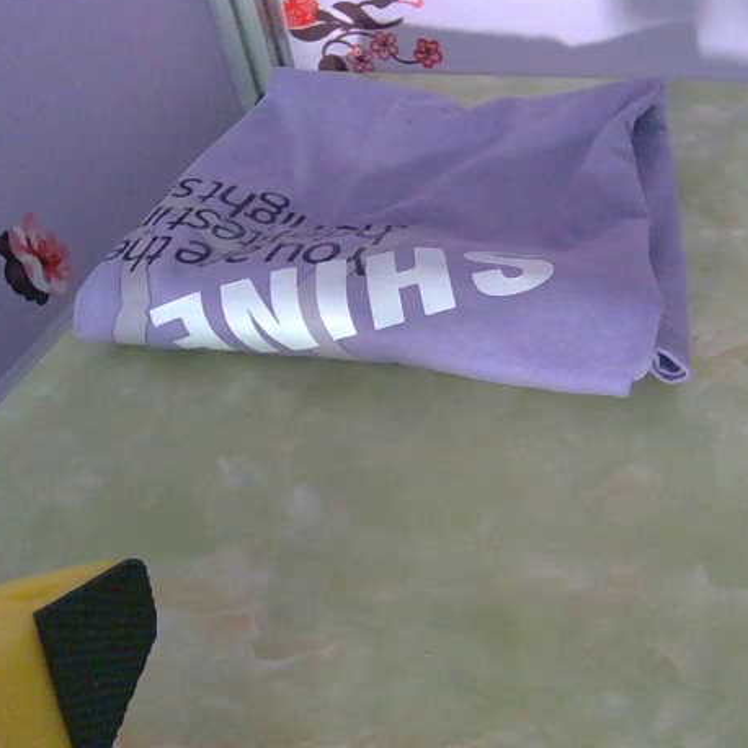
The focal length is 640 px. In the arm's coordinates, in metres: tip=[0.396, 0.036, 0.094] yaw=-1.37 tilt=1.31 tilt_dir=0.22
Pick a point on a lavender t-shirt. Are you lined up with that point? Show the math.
Lavender t-shirt: pixel (420, 242)
Spot straight below the gripper: (480, 723)
Offset right in the image ~ -0.017 m
Offset up in the image ~ 0.140 m
Image right, in the arm's axes = (cos(yaw), sin(yaw)) = (cos(-1.37), sin(-1.37)) = (0.199, -0.980)
Image up, in the arm's axes = (-sin(yaw), cos(yaw)) = (0.980, 0.199)
Move = offset right * image right + offset up * image up = -0.017 * (0.199, -0.980) + 0.140 * (0.980, 0.199) = (0.134, 0.045) m
Goal = tip + move = (0.396, 0.036) + (0.134, 0.045) = (0.530, 0.081) m
Length of the move = sqrt(0.134**2 + 0.045**2) = 0.141 m
Lined up (within 0.02 m)? 0.141 >= 0.02, so no
